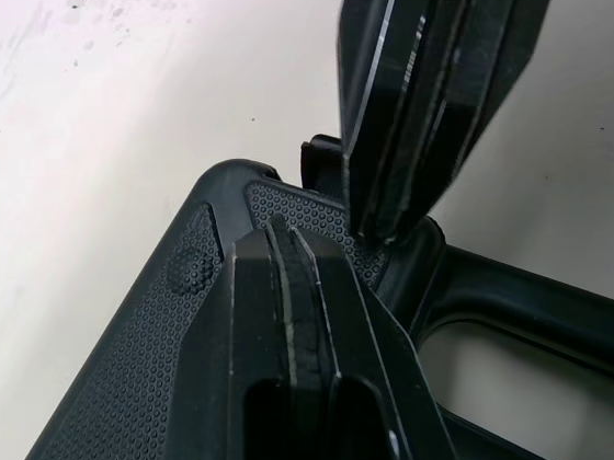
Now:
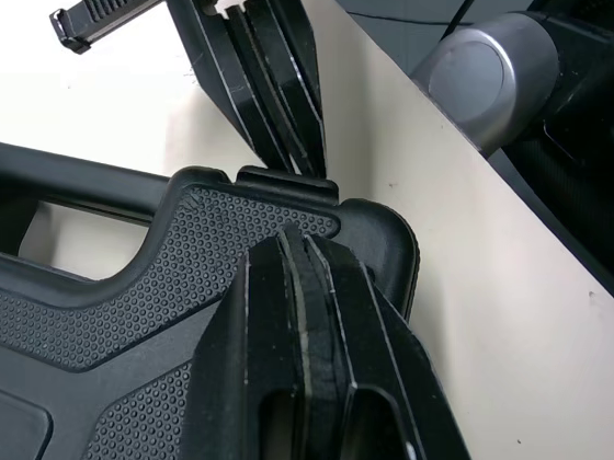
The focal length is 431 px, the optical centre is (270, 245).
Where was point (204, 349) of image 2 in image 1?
on the gripper
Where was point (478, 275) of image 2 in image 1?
out of view
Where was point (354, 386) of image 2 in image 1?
on the gripper
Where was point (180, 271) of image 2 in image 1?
moved
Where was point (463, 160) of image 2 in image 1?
out of view
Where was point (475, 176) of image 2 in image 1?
out of view
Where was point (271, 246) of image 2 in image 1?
on the gripper
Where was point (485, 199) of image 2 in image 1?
out of view
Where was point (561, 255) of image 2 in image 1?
out of view
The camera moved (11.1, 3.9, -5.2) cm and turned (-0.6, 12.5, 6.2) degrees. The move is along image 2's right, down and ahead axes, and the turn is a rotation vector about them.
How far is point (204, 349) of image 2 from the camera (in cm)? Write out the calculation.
Match in image 1: it moves with the camera, so can't triangulate
Depth by eye ≈ 6.2 cm
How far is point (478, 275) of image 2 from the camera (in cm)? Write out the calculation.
Match in image 1: out of view, so can't triangulate
Depth by eye ≈ 14.4 cm
